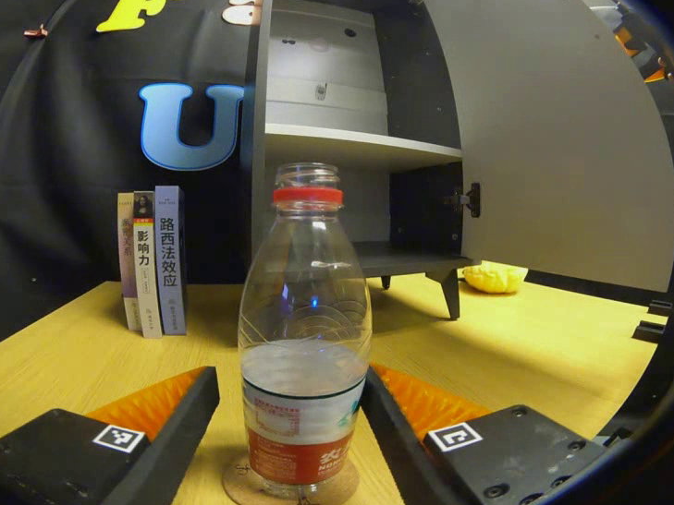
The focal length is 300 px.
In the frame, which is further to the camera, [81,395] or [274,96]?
[274,96]

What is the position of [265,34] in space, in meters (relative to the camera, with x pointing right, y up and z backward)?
(-0.084, 0.348, -0.300)

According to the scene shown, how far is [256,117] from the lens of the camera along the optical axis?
1.056ft

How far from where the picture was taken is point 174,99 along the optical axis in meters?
0.628

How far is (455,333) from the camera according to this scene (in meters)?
0.477

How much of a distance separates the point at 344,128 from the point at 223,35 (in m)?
0.586

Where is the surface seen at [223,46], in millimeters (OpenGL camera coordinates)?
(-326, 736, -662)

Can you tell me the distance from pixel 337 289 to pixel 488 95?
47.3 centimetres

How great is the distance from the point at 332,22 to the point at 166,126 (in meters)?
0.589

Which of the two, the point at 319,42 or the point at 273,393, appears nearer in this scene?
the point at 273,393

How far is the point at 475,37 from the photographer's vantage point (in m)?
0.343

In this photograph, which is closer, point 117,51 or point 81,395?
point 81,395

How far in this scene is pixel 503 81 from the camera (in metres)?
0.336

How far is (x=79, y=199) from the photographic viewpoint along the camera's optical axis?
1.843 ft

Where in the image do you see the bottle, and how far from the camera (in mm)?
(303,336), 112 mm

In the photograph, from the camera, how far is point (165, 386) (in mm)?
111

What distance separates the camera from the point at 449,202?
1.696 ft

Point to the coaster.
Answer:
(251, 491)

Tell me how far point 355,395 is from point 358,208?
596mm
